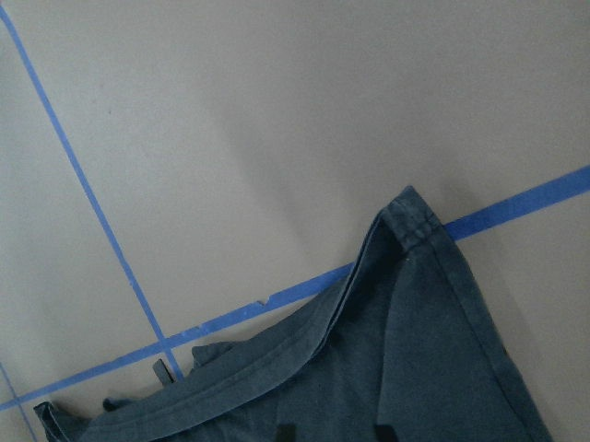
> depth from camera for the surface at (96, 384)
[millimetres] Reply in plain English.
The distance between the lens and the surface at (96, 384) is 452 mm.
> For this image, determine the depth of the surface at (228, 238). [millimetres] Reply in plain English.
The z-distance from the camera to the surface at (228, 238) is 298 mm.
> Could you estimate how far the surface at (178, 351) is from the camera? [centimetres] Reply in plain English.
From the lens, the surface at (178, 351) is about 36.1 cm away.
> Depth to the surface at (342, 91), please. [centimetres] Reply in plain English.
Relative to the camera, the surface at (342, 91) sits at a depth of 22.8 cm.
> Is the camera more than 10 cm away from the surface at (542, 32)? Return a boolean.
True
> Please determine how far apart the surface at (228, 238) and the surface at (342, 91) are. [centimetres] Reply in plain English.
The distance separating the surface at (228, 238) and the surface at (342, 91) is roughly 12.9 cm.
